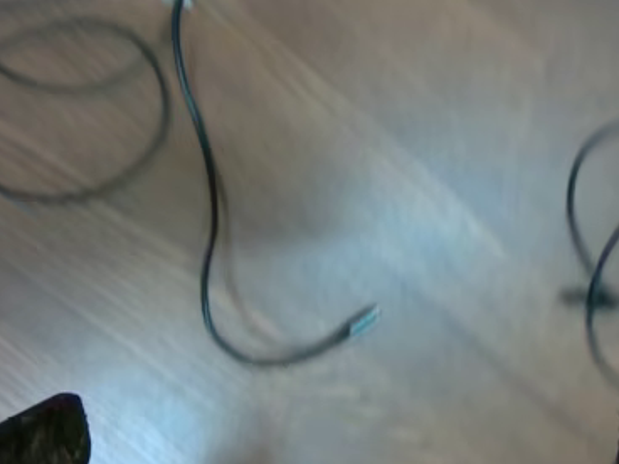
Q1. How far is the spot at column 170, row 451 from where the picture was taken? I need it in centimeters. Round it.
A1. 43

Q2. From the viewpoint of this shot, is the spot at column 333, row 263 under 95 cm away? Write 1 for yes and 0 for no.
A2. 1

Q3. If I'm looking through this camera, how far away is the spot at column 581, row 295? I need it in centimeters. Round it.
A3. 42

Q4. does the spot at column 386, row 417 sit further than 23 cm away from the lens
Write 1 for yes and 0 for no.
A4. 1

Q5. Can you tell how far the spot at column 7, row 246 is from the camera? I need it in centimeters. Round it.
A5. 41

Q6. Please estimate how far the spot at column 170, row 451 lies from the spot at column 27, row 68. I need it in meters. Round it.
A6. 0.29

